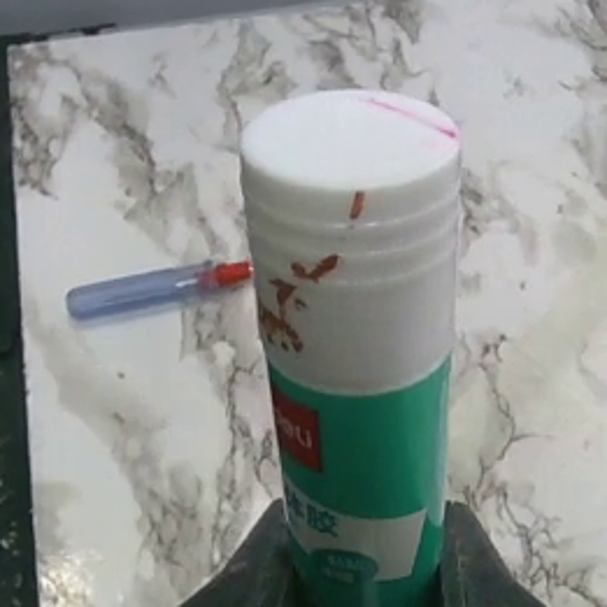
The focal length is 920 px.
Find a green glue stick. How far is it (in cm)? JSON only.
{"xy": [347, 168], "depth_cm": 7.4}
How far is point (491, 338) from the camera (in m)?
0.436
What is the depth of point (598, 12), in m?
0.550
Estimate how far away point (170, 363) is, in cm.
42.0
